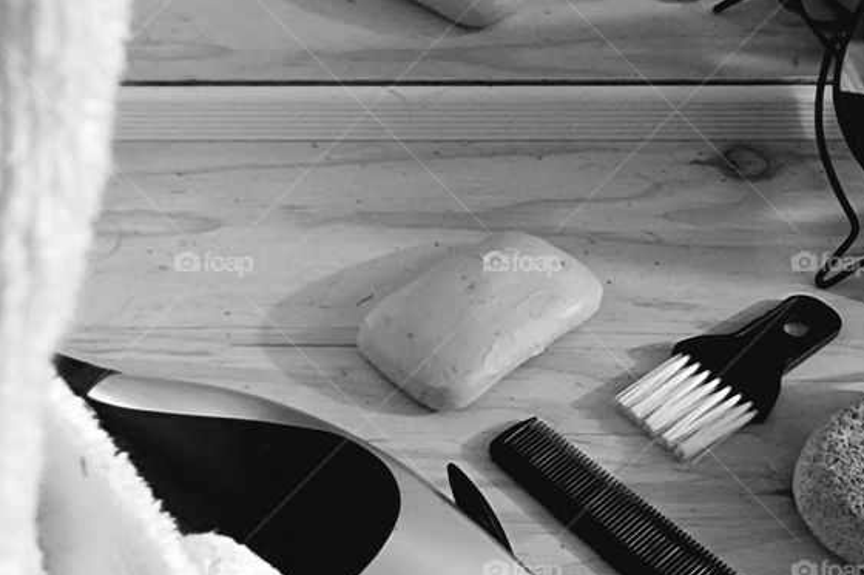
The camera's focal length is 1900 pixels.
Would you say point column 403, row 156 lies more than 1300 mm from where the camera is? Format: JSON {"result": false}
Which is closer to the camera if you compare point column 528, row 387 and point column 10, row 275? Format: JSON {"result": "point column 10, row 275"}
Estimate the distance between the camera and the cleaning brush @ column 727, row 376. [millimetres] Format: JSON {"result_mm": 562}
